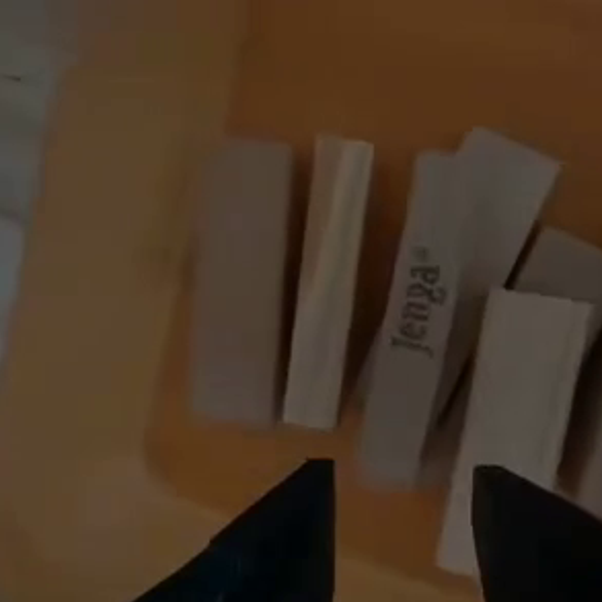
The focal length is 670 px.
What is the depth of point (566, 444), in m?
0.176
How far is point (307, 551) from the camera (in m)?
0.078
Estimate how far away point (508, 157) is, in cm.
16.4
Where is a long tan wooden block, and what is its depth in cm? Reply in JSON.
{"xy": [243, 224], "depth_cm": 17.6}
